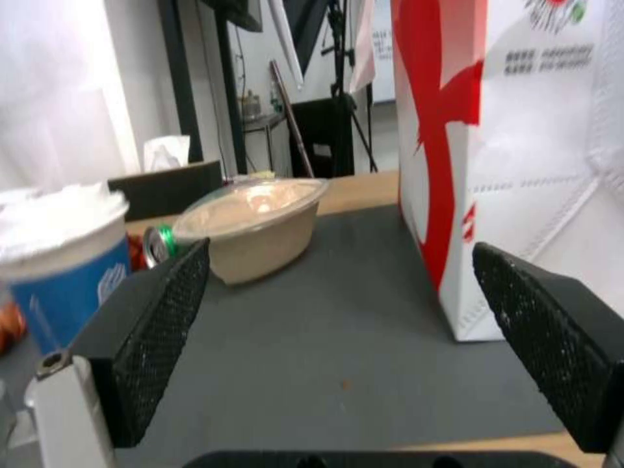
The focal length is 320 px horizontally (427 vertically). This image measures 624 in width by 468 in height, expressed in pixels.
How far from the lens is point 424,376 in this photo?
0.234 metres

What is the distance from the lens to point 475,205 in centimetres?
22.4

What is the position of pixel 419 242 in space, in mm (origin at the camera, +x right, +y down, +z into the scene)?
(111, 6, 325)

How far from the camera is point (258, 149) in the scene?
181.3 cm

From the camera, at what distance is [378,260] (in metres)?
0.396

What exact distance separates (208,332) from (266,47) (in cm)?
250.1

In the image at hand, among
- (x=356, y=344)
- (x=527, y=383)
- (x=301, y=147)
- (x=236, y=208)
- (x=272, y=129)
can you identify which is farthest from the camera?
(x=301, y=147)

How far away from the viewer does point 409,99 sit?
0.304 metres

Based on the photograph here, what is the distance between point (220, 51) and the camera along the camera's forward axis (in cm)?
130.8

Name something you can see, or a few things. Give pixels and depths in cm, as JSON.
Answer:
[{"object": "beige shallow bowl", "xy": [257, 228], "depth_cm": 34.9}]

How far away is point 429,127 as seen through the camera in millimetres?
269

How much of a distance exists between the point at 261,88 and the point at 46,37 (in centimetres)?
192.2

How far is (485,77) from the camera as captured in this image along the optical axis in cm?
20.6

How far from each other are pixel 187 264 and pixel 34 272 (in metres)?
0.183

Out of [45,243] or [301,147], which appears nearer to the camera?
[45,243]

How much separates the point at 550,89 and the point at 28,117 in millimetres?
1065

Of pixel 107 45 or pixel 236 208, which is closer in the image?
pixel 236 208

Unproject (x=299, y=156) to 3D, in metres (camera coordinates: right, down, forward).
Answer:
(-0.108, -0.503, 2.716)
